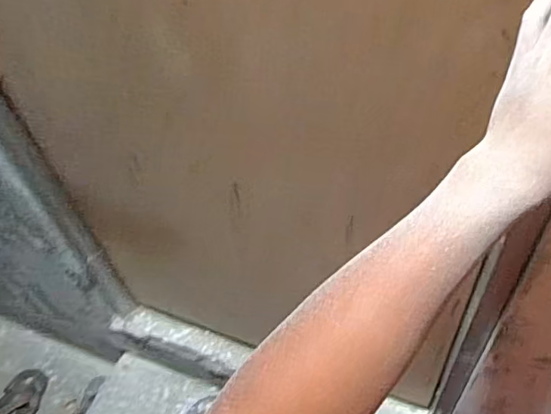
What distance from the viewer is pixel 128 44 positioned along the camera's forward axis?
67.3 cm

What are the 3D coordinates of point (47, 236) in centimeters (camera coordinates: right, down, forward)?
(-42.0, 5.7, 109.4)

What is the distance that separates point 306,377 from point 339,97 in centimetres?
32.4

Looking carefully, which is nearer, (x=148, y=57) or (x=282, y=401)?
(x=282, y=401)

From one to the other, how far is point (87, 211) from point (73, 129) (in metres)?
0.196

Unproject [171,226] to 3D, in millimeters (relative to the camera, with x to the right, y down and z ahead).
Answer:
(-188, 37, 1057)

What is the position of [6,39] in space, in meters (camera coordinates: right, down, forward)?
(-0.358, -0.227, 0.799)

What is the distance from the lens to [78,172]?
3.242 feet

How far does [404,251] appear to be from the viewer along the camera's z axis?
1.100 ft

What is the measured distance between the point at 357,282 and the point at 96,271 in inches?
37.69

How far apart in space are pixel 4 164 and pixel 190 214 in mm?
298

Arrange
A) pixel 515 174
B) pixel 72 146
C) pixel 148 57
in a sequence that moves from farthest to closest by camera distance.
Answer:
pixel 72 146 > pixel 148 57 > pixel 515 174

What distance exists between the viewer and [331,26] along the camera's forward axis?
50.1 centimetres

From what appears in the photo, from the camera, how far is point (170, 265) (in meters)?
1.171

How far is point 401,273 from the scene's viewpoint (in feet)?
1.086

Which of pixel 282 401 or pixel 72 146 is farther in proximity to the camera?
pixel 72 146

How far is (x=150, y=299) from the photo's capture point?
1.269 m

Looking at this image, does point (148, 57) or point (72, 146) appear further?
point (72, 146)

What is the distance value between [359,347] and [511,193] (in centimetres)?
13.3

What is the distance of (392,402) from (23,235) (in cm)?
80.1

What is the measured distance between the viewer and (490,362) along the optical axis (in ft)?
2.283

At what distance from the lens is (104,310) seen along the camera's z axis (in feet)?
4.283

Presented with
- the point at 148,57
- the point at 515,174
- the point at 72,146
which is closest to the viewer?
the point at 515,174
